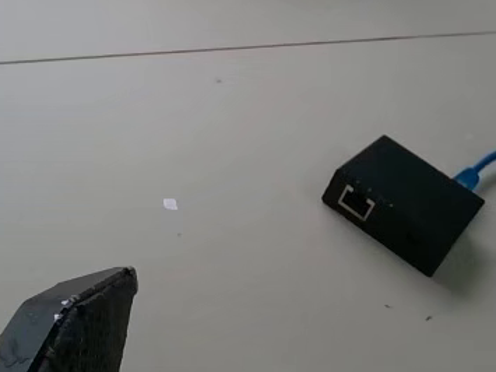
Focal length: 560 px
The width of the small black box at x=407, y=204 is 2.2 inches.
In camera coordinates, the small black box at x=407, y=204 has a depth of 9.3 inches.
